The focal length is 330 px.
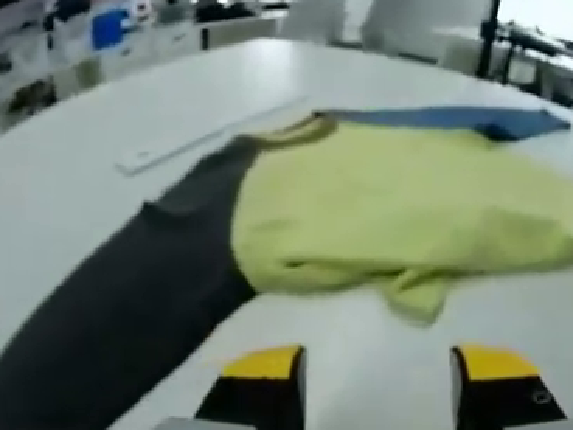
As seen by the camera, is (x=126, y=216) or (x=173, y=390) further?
(x=126, y=216)

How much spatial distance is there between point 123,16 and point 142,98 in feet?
16.959

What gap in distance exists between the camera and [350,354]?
0.539 ft

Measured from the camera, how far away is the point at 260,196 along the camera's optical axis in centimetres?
27.7

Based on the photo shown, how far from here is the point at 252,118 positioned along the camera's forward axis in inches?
17.20

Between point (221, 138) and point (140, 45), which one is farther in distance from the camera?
point (140, 45)

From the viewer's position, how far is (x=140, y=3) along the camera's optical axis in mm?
4167

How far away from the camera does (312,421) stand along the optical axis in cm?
13.7

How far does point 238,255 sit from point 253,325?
0.180ft

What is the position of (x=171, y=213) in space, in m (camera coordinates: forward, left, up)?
(0.273, 0.100, 0.001)

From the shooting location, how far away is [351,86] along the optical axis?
549 mm

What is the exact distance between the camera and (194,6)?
11.851ft

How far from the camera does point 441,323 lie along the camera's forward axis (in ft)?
0.560

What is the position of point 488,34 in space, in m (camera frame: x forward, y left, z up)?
(0.737, -0.565, 0.550)

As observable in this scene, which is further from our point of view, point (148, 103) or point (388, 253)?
point (148, 103)

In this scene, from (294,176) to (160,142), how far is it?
0.210 metres

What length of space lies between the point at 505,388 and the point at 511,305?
0.132 m

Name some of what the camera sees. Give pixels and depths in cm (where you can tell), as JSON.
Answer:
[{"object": "large white table", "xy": [379, 357], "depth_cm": 16.0}, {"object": "yellow garment", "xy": [410, 210], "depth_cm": 24.2}, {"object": "dark grey strip", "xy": [100, 311]}]
